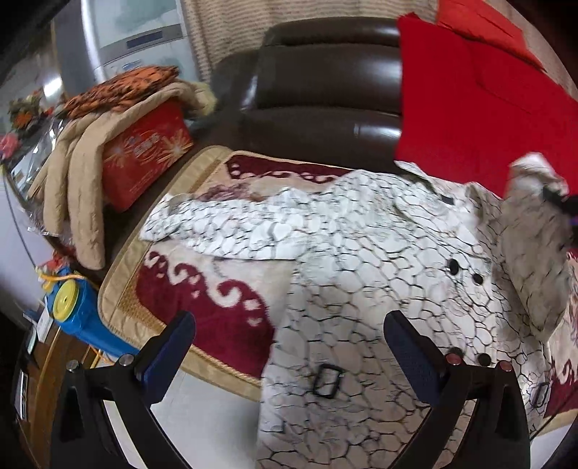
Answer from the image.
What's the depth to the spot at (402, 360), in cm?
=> roughly 8.2 centimeters
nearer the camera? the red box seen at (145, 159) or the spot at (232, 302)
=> the spot at (232, 302)
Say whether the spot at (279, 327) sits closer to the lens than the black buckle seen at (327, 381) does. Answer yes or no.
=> no
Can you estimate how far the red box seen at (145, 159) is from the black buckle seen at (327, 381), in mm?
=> roughly 547 millimeters
